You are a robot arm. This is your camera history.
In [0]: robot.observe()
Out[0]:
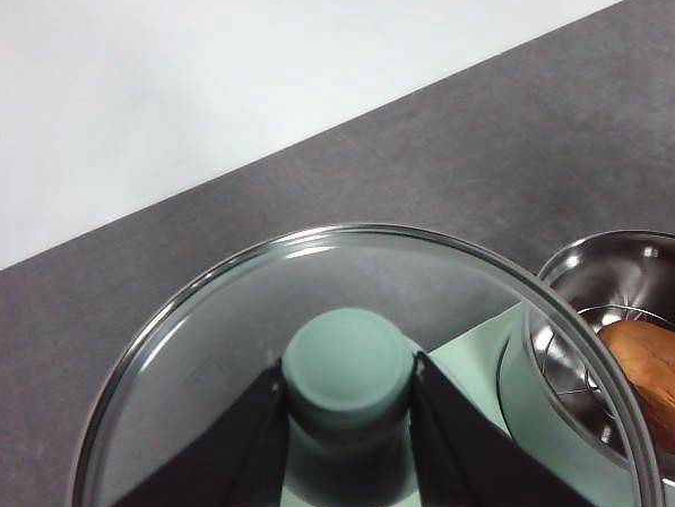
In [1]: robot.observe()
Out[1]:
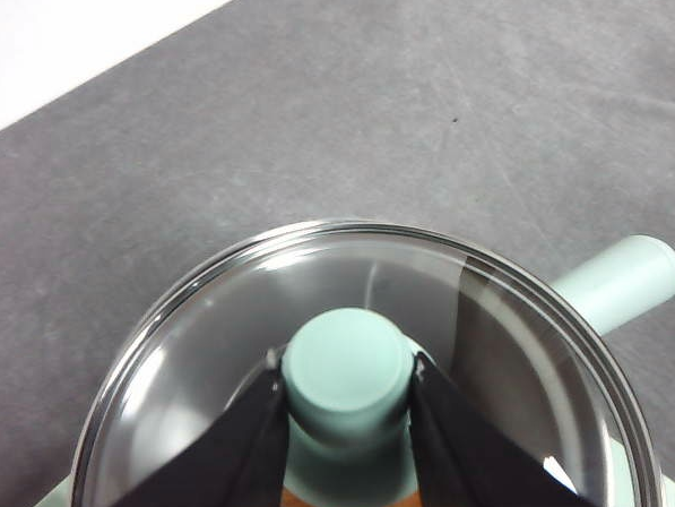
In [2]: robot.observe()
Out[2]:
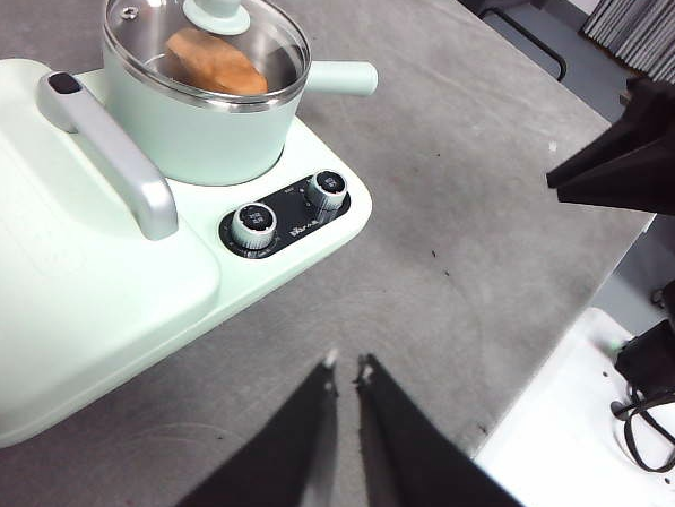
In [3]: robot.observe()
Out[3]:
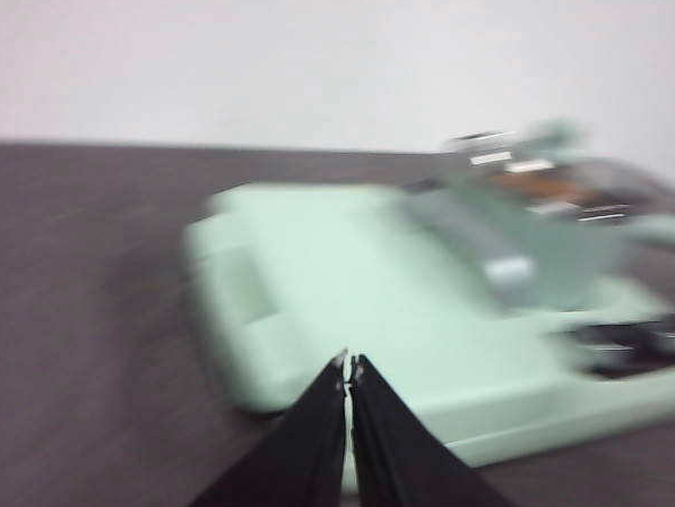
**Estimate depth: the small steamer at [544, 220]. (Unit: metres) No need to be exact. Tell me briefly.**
Approximately 0.37 m.

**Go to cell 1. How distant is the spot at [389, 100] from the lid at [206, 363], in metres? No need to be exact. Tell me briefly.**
About 0.34 m.

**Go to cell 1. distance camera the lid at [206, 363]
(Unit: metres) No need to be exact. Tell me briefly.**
Its depth is about 0.17 m.

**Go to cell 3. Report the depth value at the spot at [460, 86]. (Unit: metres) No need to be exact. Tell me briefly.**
0.84 m, roughly.

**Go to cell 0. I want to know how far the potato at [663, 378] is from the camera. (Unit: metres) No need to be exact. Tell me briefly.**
0.27 m from the camera.

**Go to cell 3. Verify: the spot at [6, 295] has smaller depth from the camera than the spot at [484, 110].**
Yep

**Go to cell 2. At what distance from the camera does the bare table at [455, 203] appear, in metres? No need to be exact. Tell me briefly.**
Roughly 0.61 m.

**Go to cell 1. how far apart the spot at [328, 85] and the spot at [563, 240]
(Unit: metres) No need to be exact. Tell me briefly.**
My estimate is 0.24 m.

